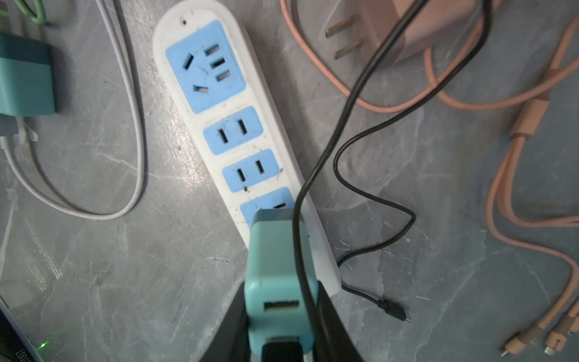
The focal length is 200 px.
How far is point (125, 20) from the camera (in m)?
0.131
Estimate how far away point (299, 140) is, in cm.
14.6
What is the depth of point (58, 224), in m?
0.178
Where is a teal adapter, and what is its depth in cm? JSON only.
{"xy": [274, 299], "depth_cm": 6.8}
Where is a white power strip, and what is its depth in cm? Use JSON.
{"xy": [206, 59], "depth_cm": 10.8}
